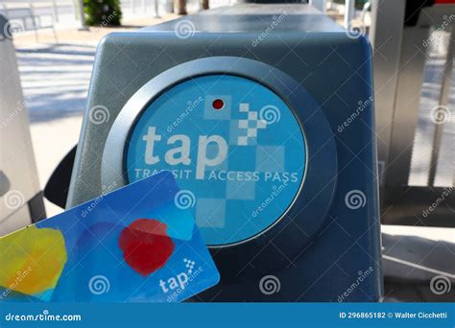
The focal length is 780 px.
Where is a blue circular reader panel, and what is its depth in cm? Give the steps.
Position in the image: (222, 153)
Edges: (151, 104), (291, 203)
Size in the image = √((291 - 151)² + (203 - 104)²) = 171 px
Real size ≈ 10.6 cm
Depth = focal length × real size / size in the image = 780 × 10.6 / 171 = 48.4 cm
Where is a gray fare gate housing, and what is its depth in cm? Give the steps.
Position in the image: (312, 110)
Edges: (113, 33), (381, 283)
Size in the image = √((381 - 113)² + (283 - 33)²) = 367 px
Real size ≈ 23.0 cm
Depth = focal length × real size / size in the image = 780 × 23.0 / 367 = 48.9 cm
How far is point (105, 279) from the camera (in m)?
0.423
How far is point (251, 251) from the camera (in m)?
0.471
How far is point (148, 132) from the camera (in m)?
0.491
